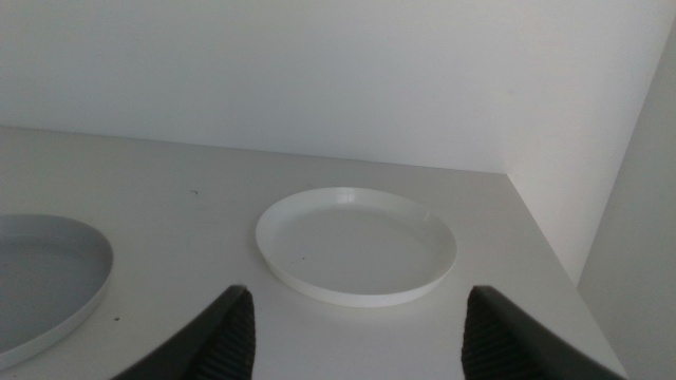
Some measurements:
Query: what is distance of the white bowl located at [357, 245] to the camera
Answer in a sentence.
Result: That's 45.8 centimetres.
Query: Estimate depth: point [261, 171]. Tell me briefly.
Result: Maybe 60.7 centimetres.
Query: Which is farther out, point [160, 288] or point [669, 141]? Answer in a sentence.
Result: That would be point [669, 141].
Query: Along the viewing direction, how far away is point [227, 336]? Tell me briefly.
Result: 9.2 centimetres.
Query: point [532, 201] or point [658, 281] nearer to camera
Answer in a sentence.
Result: It looks like point [658, 281] is nearer.
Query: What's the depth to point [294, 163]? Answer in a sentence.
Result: The depth is 63.6 centimetres.
